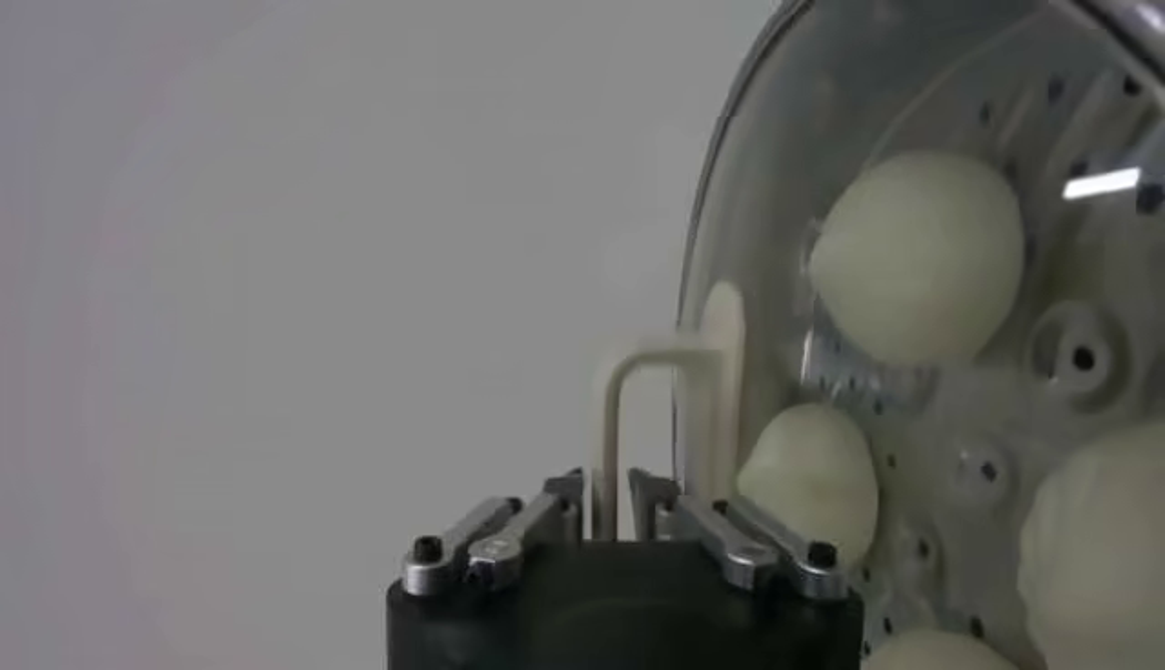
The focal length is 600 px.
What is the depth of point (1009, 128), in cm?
19.2
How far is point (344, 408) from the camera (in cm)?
47.6
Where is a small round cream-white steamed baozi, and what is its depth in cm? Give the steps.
Position in the image: (914, 257)
Edges: (891, 362), (944, 152)
Size in pixels = √((944 - 891)² + (362 - 152)²) = 217 px
Real size ≈ 6.9 cm
Distance = focal length · real size / size in pixels = 600 · 6.9 / 217 = 19.1 cm
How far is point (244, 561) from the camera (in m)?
0.486
